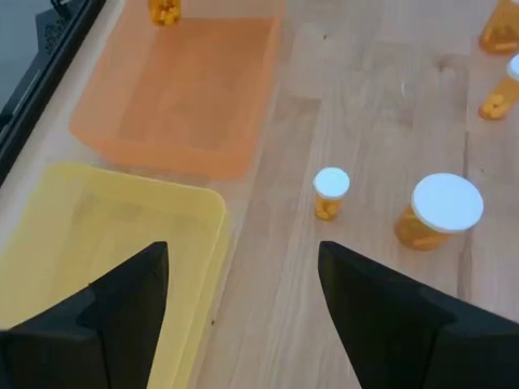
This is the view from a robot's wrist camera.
I'm about to grab the white cap at <332, 179>. How wide is it (m)? A rough figure will do. Use a full sentence. Answer: The white cap at <332, 179> is approximately 0.03 m in width.
Determine the length of the small bottle at <442, 214>. Use m. A rough figure will do. Use a full sentence. Answer: At its longest, the small bottle at <442, 214> measures roughly 0.07 m.
Say which is more distant from the camera: the white cap at <332, 179> or the yellow bin at <98, 211>. Use a full sentence. Answer: Between the white cap at <332, 179> and the yellow bin at <98, 211>, the more distant from the lens is the yellow bin.
How far apart are the white cap at <332, 179> and the yellow bin at <98, 211> in real space, point to point (m)? A rough figure will do. Use a full sentence. Answer: distance from the white cap at <332, 179> to the yellow bin at <98, 211> is roughly 0.24 m
will need to grip the small bottle at <442, 214>, how wide is it
Use m. A rough figure will do. Use a full sentence. Answer: The real-world width of the small bottle at <442, 214> is close to 0.04 m.
